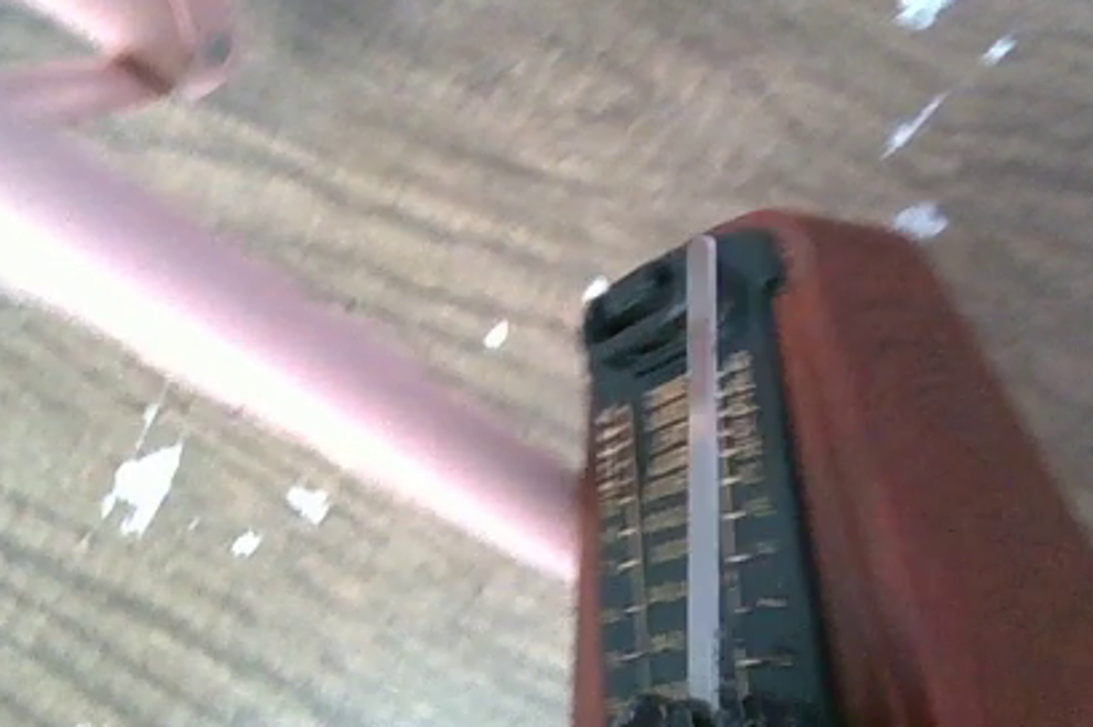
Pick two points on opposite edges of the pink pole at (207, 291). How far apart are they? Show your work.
Actual size: about 1.4 cm
Opposite edges: (163, 369), (233, 246)
Size in the image = sqrt((233 - 163)^2 + (369 - 246)^2) = 142 px
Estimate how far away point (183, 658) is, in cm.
21.9
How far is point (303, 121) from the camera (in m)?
0.237
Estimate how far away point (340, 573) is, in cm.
21.3
